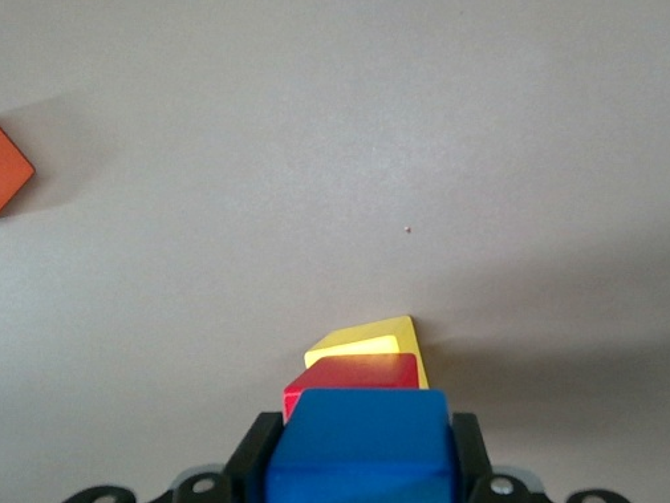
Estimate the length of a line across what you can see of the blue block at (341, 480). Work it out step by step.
True size ≈ 4.7 cm
Edge pixels: (266, 480), (455, 480)
Size in pixels = 455 - 266 = 189 px
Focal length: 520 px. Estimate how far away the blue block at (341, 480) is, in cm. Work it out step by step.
Distance from the camera = focal length × true size / size in pixels = 520 × 4.7 / 189 = 12.9 cm
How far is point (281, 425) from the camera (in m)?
0.155
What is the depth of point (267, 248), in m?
0.306
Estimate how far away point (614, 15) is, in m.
0.261
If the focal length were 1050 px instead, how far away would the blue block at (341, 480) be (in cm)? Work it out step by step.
Distance from the camera = focal length × true size / size in pixels = 1050 × 4.7 / 189 = 26.1 cm
